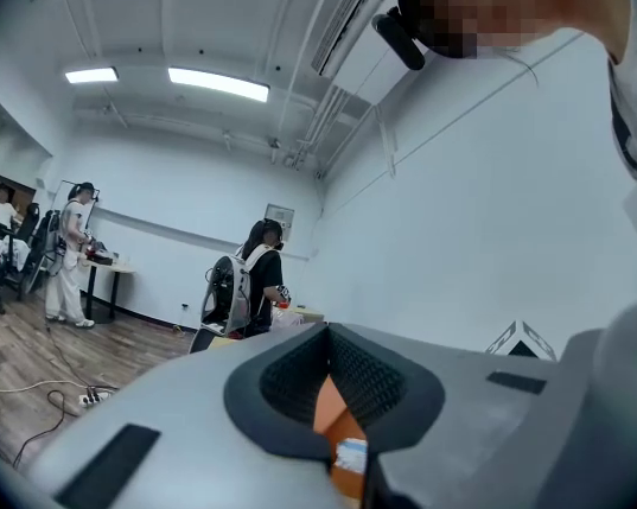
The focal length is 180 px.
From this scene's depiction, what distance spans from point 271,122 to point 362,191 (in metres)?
1.86

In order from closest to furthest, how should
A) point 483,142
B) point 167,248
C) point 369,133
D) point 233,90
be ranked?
point 483,142 → point 233,90 → point 369,133 → point 167,248

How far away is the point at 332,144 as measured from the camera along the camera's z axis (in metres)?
2.59

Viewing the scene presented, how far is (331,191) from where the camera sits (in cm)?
286.6

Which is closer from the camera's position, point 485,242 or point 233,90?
point 485,242

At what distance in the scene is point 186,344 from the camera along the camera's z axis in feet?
6.55

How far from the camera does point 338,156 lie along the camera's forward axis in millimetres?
2629

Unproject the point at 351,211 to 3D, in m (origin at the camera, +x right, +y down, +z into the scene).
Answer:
(0.393, -0.505, 2.045)

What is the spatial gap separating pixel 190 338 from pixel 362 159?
3.42m

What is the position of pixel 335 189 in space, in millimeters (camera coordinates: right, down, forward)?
(261, -1043, 2719)

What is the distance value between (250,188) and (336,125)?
67.03 inches

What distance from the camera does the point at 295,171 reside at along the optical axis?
3.08m

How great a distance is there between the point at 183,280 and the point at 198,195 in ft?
4.49

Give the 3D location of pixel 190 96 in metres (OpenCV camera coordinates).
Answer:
(-1.995, -2.314, 1.778)

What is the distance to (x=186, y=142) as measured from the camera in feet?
7.86

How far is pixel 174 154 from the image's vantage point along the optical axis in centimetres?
233.0

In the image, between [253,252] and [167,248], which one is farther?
[167,248]

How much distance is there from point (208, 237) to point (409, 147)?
9.450ft

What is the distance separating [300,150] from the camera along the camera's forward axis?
8.598 ft

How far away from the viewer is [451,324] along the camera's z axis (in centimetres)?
75.9

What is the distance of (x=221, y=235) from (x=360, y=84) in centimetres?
270.5

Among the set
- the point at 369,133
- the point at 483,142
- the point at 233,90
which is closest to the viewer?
the point at 483,142

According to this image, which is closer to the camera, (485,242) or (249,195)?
(485,242)
